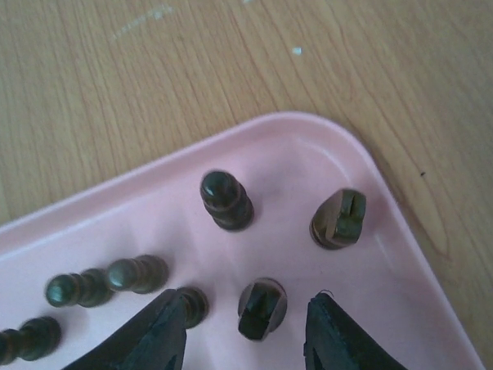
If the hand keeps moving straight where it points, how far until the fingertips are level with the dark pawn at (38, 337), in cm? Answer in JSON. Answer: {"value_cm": 1.2}
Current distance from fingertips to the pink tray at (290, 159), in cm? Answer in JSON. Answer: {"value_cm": 6.5}
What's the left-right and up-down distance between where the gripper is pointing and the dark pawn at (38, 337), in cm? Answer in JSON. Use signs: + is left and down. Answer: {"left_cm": 8.0, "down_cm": 2.9}
